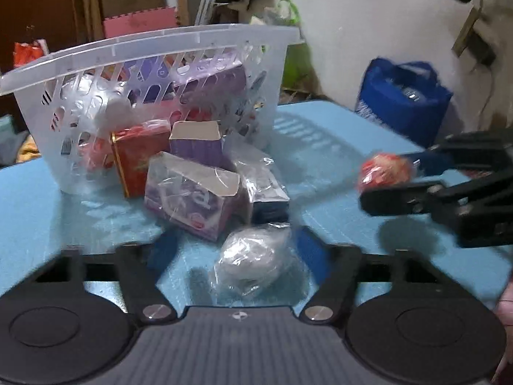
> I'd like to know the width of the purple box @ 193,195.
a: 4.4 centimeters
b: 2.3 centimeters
a
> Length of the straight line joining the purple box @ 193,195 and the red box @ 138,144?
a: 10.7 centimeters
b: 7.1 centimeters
b
